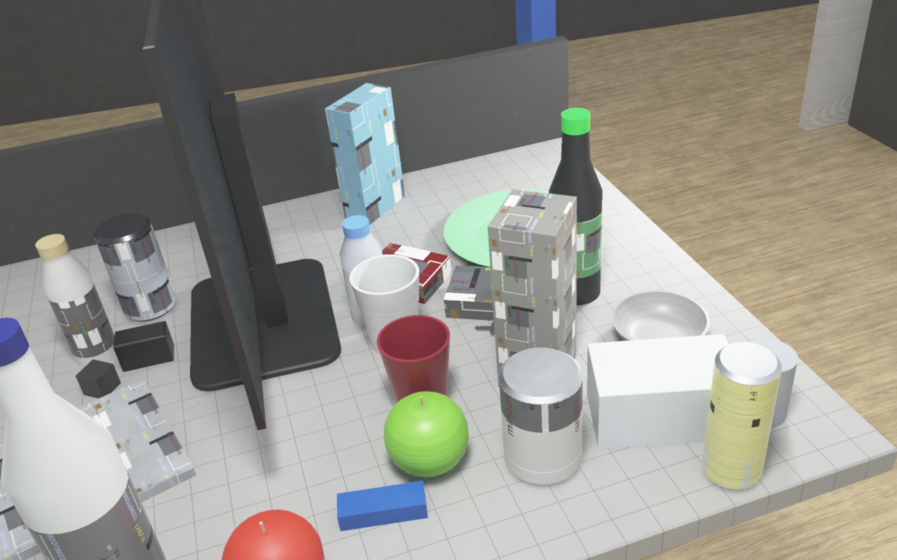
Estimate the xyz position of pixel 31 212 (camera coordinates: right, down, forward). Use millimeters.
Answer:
(-571, -93, 1160)

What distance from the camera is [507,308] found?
82.9 cm

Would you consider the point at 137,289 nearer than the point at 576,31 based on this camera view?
Yes

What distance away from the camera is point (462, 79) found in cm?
125.8

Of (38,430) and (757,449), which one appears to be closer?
(38,430)

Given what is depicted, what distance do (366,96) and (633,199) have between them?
1.410m

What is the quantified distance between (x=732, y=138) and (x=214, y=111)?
6.989 ft

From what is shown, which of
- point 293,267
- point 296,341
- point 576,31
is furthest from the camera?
point 576,31

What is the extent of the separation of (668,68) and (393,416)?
2678mm

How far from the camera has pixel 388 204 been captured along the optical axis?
121.9 cm

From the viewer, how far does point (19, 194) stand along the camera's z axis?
3.746ft

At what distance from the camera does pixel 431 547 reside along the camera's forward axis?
0.737 meters

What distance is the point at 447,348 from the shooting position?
826 millimetres

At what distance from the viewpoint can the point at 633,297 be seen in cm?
96.5

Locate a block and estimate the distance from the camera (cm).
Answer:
(144, 346), 95.7 cm

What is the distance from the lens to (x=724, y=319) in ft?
3.137

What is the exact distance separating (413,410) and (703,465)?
0.884ft

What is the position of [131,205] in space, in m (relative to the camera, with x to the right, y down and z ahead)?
(-0.450, -0.106, 1.199)
